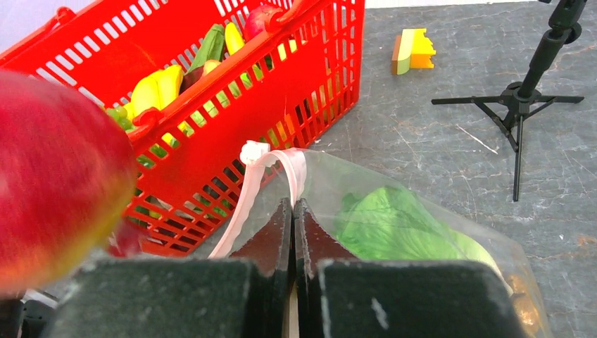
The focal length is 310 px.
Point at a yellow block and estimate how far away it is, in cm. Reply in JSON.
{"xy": [407, 44], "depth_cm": 51.2}
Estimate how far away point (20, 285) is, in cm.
9.2
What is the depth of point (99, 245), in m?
0.109
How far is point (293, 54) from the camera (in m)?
0.327
